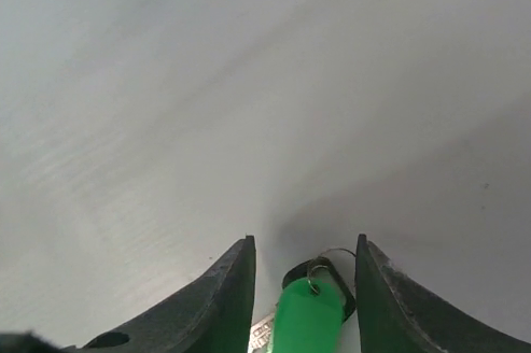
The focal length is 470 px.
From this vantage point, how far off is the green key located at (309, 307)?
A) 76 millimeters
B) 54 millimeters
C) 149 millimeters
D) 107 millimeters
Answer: C) 149 millimeters
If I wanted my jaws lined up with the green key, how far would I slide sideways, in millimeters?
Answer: right by 2 millimeters
